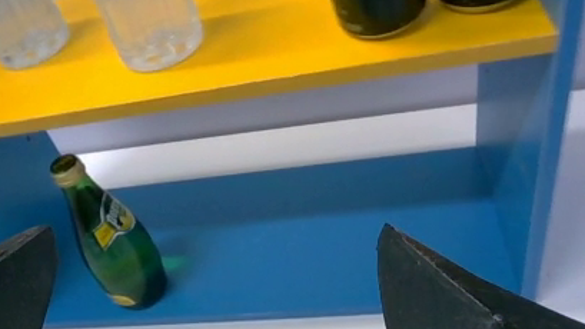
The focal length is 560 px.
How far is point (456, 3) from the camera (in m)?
0.342
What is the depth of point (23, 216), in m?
0.609
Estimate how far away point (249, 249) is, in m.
0.603
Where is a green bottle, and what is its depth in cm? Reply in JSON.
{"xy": [122, 255], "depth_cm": 52.7}
